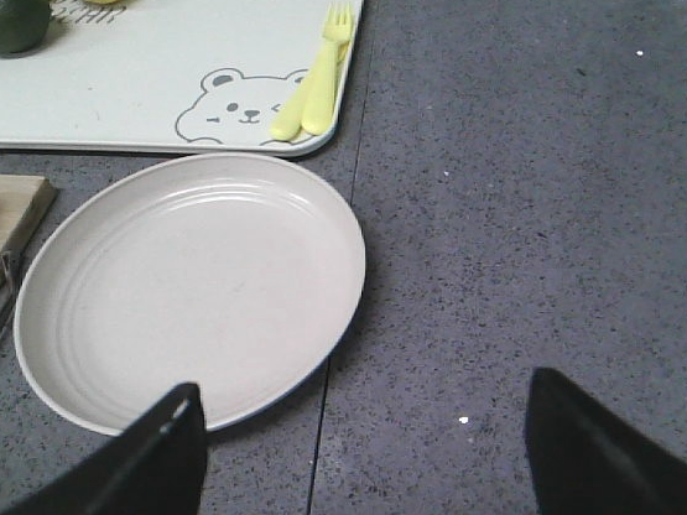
Is the cutting board at pixel (9, 206) less than 0.3 m from where the fingers end? (Y/N) N
What's the lateral misalignment of the plate at pixel (212, 271) relative to the jaws? (in metres) left: 0.098
How much more must the gripper move forward for its fingers to be level with the plate at pixel (212, 271)? (in metres) 0.254
